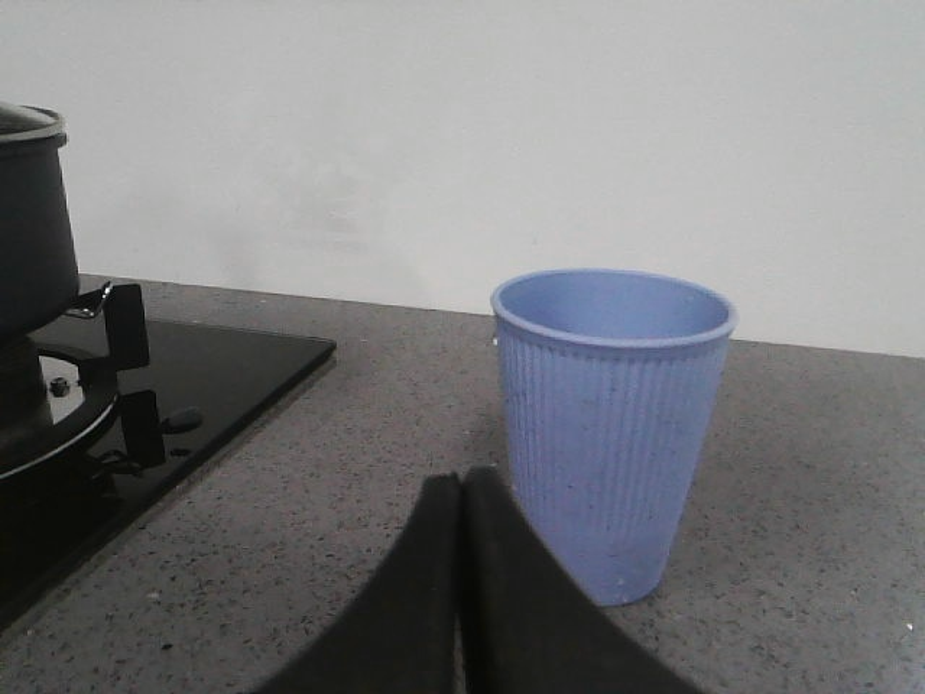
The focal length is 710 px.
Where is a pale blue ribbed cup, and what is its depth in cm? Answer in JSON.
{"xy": [612, 354], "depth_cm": 20.7}
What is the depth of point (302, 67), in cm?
53.1
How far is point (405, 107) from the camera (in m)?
0.521
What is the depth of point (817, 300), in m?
0.493
